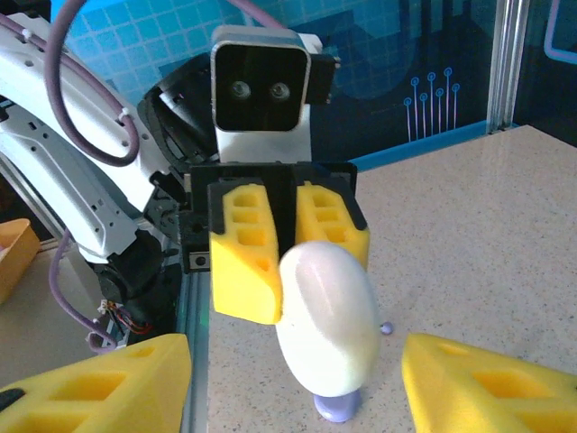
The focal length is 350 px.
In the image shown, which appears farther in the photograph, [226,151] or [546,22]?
[546,22]

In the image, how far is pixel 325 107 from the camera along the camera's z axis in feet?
2.464

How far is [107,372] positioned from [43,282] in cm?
78.2

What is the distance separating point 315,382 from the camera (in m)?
0.111

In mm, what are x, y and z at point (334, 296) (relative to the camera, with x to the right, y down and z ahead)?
(13, 22, 104)

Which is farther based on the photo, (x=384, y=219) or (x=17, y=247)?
(x=17, y=247)

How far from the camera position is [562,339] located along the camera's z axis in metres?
0.382

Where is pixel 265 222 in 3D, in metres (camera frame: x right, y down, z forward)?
(-0.010, 0.001, 0.144)

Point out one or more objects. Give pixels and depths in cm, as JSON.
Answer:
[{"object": "disc", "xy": [335, 409], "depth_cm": 36.1}]

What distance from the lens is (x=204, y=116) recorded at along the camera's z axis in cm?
23.9

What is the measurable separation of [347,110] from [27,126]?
0.580 meters

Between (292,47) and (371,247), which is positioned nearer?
(292,47)

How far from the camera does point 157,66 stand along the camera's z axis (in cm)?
65.0

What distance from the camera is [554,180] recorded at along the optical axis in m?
0.590

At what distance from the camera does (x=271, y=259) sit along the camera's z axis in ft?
0.420

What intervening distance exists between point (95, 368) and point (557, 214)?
63.8cm

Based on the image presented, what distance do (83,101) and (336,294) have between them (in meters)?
0.321

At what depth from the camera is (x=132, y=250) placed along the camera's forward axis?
0.466m
